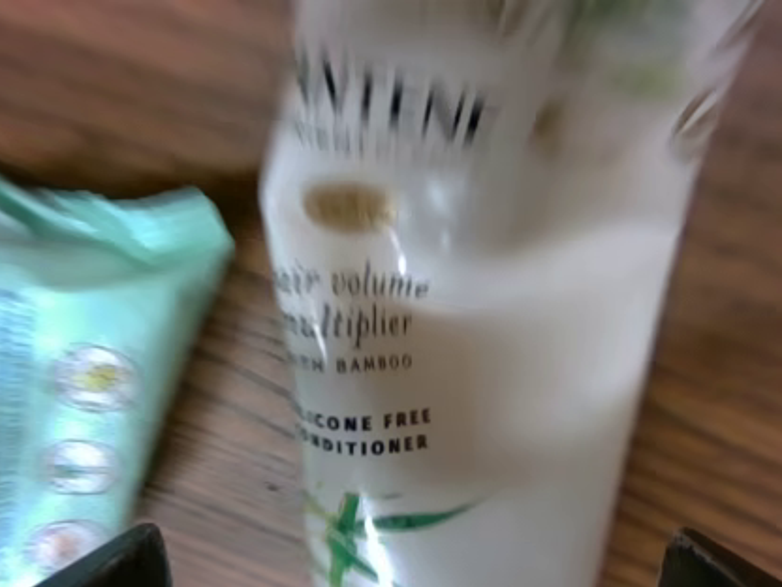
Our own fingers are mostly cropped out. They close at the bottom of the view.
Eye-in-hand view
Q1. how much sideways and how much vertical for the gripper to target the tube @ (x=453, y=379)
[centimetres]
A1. 0.8 right, then 1.7 up

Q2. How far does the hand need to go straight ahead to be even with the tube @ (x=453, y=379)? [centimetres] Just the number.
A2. 2.7

